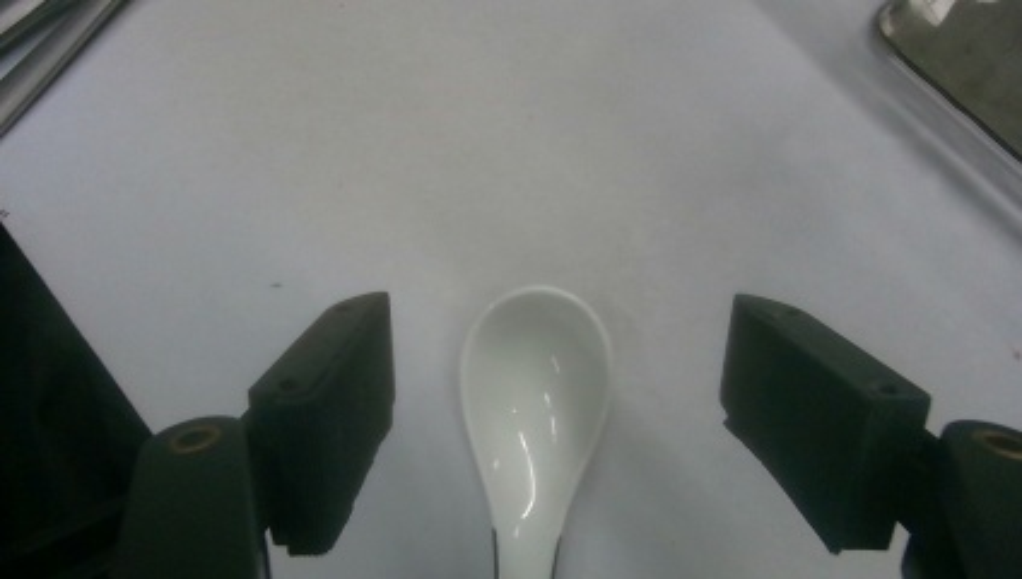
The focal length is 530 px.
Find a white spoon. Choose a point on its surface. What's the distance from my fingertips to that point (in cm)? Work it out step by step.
Where the fingertips would meet: at (551, 320), depth ≈ 11.2 cm
White spoon: at (536, 399), depth ≈ 16.0 cm
Forward = object depth - fingertip depth = 16.0 - 11.2 = 4.8 cm
Right of the fingertips ≈ -0.1 cm
Down from the fingertips ≈ 2.7 cm
Distance = sqrt(forward^2 + right^2 + down^2) = sqrt(4.8^2 + (-0.1)^2 + 2.7^2) = 5.5 cm
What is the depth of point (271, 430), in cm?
6.6
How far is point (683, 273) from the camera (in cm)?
16.7
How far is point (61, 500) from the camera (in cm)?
18.4
